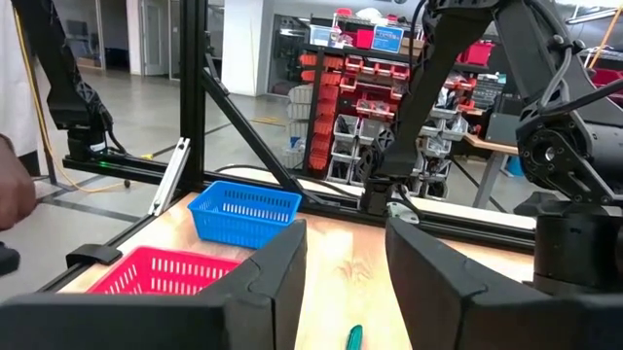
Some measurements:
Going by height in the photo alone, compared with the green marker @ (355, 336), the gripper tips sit higher.
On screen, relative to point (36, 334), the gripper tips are higher.
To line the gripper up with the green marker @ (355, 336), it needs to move 3.4 centimeters right.
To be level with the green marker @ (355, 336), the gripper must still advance 15.4 centimeters.
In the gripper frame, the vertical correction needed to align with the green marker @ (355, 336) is 22.0 centimeters down.
